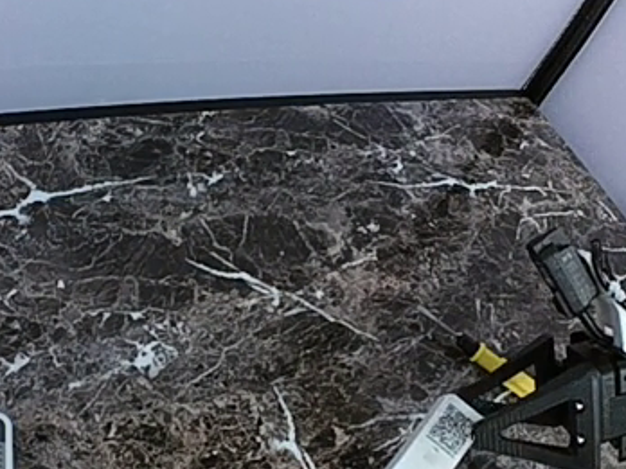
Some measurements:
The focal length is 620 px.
[INFO] depth reading for the spot at pixel (286, 47) (meters): 0.634
[INFO] Distance (the spot at pixel (524, 11), the spot at pixel (139, 146)) (meters): 0.575
[INFO] proximity winner the spot at pixel (204, 6) vs the spot at pixel (524, 11): spot at pixel (204, 6)
[INFO] the spot at pixel (585, 209) to the spot at pixel (139, 146) depth separation (meters): 0.242
